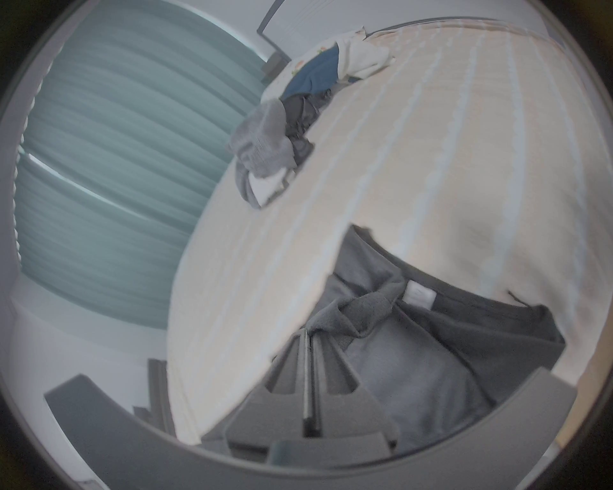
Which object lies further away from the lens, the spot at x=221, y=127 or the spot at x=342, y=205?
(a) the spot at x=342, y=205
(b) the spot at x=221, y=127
b
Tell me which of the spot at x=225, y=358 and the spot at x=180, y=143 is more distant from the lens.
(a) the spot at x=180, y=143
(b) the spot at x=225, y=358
a
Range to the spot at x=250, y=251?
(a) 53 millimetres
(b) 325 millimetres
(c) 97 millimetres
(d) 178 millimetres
b
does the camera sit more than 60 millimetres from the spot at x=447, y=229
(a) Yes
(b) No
a
